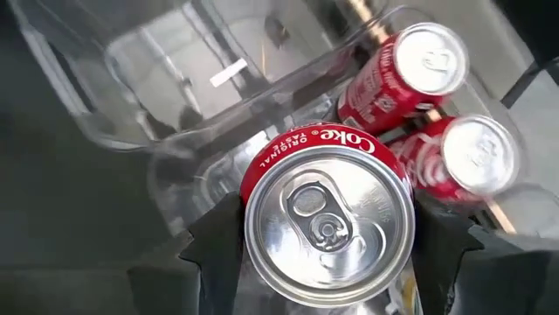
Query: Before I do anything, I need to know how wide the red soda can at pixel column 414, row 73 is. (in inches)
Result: 2.2 in.
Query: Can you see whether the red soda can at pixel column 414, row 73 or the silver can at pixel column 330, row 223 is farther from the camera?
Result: The red soda can.
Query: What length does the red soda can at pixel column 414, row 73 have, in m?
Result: 0.123 m.
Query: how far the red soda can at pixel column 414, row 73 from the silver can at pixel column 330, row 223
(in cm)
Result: 15.2 cm.
